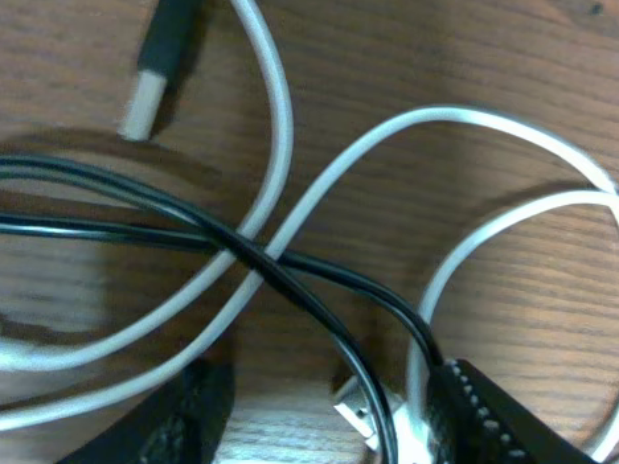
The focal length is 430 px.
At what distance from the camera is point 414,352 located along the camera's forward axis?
0.348 ft

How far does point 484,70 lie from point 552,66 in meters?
0.02

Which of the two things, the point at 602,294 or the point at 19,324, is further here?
the point at 602,294

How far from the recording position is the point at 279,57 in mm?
98

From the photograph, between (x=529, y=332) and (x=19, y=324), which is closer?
(x=19, y=324)

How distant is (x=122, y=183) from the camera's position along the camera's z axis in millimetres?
88

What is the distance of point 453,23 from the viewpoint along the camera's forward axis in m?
0.11

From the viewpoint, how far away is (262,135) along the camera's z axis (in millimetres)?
99

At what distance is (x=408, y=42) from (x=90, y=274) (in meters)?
0.09

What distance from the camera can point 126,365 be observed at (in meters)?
0.10

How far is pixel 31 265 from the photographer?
9.1 centimetres

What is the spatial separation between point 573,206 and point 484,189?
2.9 centimetres

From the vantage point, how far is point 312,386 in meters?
0.10

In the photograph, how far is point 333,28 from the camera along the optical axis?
3.95 inches

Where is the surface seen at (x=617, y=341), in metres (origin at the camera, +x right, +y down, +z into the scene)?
(0.092, 0.033, 0.123)

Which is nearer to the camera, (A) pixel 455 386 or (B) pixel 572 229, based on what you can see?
(A) pixel 455 386

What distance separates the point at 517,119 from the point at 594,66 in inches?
1.16

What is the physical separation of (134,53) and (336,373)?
0.281 feet

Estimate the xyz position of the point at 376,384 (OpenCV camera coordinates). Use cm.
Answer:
(1.6, 3.6, 10.0)

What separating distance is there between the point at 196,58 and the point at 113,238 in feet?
0.14

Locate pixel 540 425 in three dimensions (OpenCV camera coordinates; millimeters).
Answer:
(35, 30, 64)
